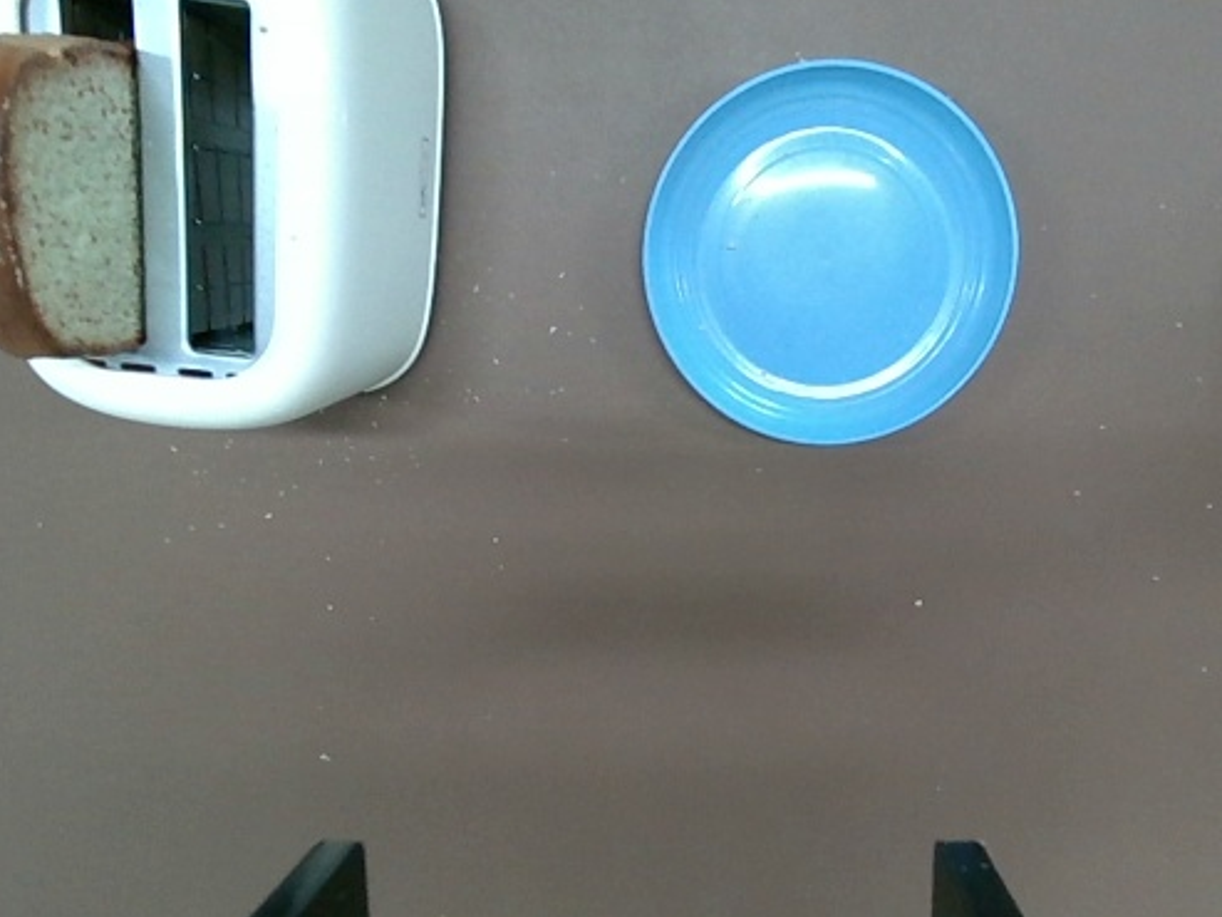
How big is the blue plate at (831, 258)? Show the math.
Physical span ≈ 19.6 cm
Edges: (695, 387), (965, 117)
Span in pixels = √((965 − 695)² + (387 − 117)²) = 382 px
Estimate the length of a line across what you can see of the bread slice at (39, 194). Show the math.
Physical span ≈ 10.1 cm
Edges: (34, 34), (45, 354)
Span in pixels = √((45 − 34)² + (354 − 34)²) = 320 px
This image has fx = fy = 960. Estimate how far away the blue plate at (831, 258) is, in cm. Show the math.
Distance = focal length × physical span ÷ span in pixels = 960 × 19.6 ÷ 382 = 49.3 cm
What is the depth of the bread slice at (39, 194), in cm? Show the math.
Distance = focal length × physical span ÷ span in pixels = 960 × 10.1 ÷ 320 = 30.3 cm
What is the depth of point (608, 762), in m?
0.605
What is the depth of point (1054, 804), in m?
0.626
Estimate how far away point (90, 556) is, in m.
0.557
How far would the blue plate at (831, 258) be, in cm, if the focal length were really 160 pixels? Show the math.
Distance = focal length × physical span ÷ span in pixels = 160 × 19.6 ÷ 382 = 8.2 cm
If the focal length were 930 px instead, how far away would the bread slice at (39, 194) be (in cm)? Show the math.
Distance = focal length × physical span ÷ span in pixels = 930 × 10.1 ÷ 320 = 29.4 cm
